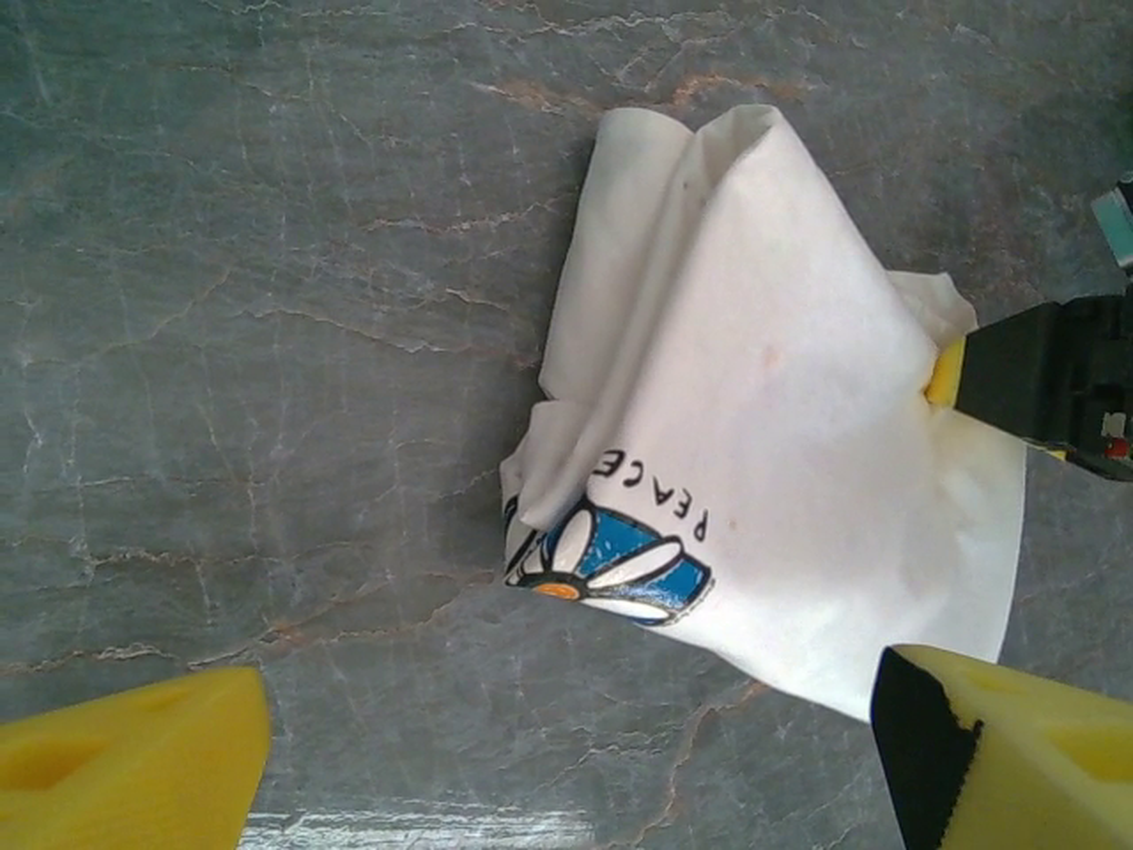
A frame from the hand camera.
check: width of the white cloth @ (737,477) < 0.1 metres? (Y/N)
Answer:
N.
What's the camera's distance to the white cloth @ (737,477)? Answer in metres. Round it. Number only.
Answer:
0.23
